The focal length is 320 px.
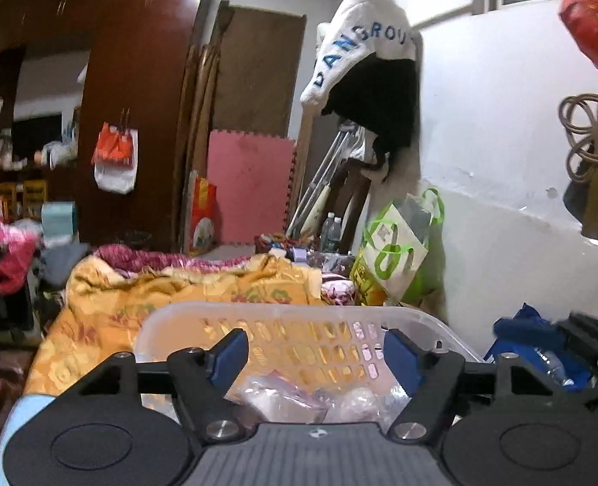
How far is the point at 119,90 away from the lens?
1777 millimetres

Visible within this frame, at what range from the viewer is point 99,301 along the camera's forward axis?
844mm

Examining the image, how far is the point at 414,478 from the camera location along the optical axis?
0.131 feet

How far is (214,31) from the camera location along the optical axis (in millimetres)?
2200

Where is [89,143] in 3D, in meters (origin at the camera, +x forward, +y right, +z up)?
(1.842, -1.507, 0.734)

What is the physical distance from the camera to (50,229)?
1.79 meters

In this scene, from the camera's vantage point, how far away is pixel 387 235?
1.01 meters

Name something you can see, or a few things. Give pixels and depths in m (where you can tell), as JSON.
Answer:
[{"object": "clear plastic basket", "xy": [297, 318]}, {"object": "white wall", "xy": [506, 215], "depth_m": 0.741}, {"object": "blue bag", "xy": [533, 343]}]

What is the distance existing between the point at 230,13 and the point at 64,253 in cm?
233.8

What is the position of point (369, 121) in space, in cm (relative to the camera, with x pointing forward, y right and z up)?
(112.7, 26.2, 46.6)

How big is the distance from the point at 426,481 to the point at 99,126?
245.9 cm

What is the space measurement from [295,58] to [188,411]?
2917 millimetres

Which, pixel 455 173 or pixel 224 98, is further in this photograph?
pixel 224 98

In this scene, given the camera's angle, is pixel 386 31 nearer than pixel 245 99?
Yes

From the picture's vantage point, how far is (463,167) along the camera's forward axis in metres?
0.92

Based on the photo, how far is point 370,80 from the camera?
3.530 ft

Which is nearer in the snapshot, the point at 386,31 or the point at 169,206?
the point at 386,31

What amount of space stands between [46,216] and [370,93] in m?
2.23
